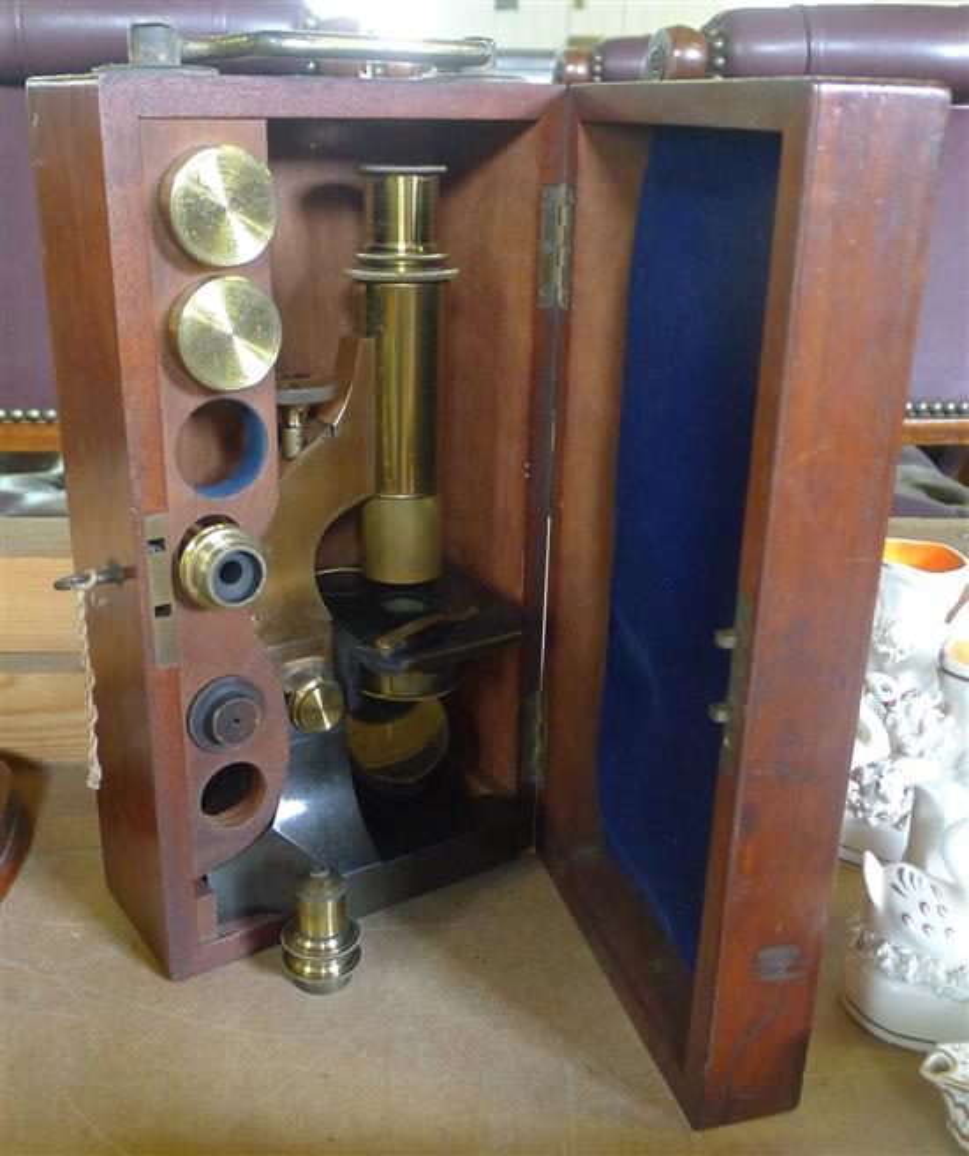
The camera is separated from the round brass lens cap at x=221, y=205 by 60.9 cm.
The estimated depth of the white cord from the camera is 69.0 cm.
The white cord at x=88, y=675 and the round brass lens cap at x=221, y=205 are 18.1 cm apart.
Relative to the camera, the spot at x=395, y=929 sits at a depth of 73.1 cm.
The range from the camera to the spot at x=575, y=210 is 68.9 cm.
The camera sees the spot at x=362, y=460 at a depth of 72.9 cm.
